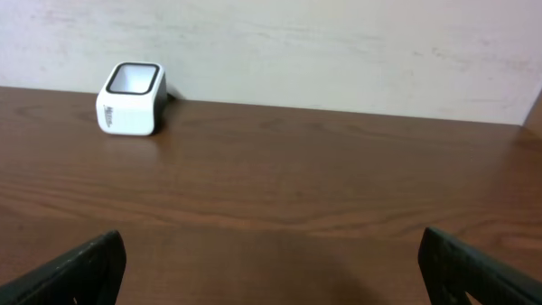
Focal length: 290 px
I need to know which is nearer the camera, the spot at pixel 307,254 or the spot at pixel 88,199.

spot at pixel 307,254

How far from the camera would you say the spot at pixel 473,183 is? Answer in centimetres. Leave out the unit.

41.8

What is the distance between the camera and the spot at pixel 121,183? Answer in centimetres. Leave out the unit.

36.9

Is it the case that the spot at pixel 44,202 lies farther from the camera than the spot at pixel 338,87? Return a boolean.

false

